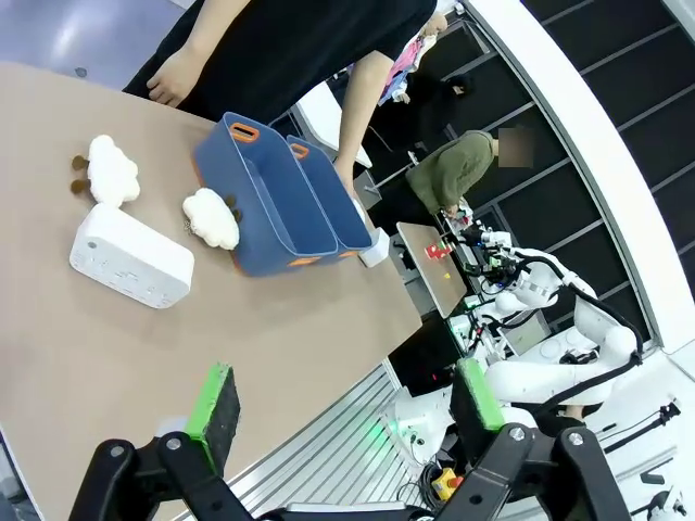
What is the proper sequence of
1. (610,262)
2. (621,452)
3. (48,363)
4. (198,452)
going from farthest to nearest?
(610,262) > (621,452) > (48,363) > (198,452)

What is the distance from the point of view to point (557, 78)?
3818 mm

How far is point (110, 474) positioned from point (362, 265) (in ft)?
3.242

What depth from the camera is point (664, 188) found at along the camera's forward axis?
3.374m

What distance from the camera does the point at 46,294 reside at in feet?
1.019

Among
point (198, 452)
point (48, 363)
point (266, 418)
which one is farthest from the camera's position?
point (266, 418)

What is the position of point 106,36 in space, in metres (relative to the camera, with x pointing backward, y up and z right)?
(-1.689, 1.329, -1.381)

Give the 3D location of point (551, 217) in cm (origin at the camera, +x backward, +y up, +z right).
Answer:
(-416.5, 57.5, 239.4)

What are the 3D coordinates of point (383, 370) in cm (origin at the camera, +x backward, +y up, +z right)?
(-119.1, -32.3, 11.6)

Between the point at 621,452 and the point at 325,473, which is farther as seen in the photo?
the point at 621,452

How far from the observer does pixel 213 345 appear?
1.598 feet

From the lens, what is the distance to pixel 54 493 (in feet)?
0.743

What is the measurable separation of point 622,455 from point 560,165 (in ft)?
10.518

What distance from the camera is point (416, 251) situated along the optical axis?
2.233 m

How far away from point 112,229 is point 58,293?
3.58 inches

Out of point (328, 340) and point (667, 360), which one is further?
point (667, 360)

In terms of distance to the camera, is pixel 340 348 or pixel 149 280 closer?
pixel 149 280

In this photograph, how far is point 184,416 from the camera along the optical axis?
394 millimetres

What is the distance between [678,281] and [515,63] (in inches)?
128.04

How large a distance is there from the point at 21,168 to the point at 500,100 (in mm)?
4933

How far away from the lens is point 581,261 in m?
4.065

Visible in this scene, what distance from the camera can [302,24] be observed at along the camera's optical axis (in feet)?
2.327

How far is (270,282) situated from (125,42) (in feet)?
7.082
